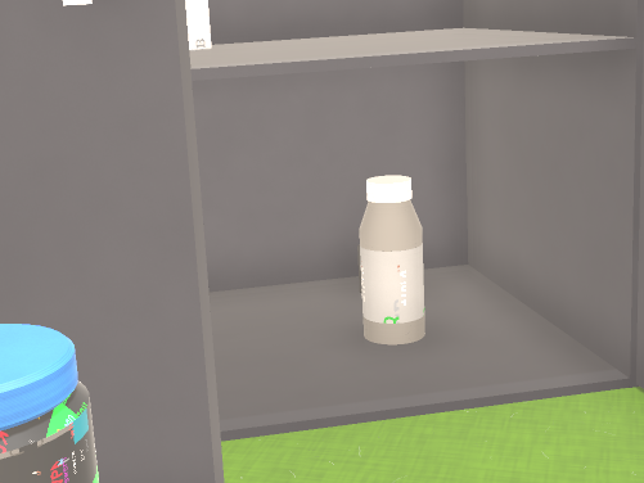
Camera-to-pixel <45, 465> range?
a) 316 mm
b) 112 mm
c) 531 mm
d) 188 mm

a)

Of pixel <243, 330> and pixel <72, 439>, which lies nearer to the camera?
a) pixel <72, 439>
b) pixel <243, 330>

a)

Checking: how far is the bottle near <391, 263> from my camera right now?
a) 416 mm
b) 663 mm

b)

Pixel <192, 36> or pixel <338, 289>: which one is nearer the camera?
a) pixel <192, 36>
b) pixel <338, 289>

a)

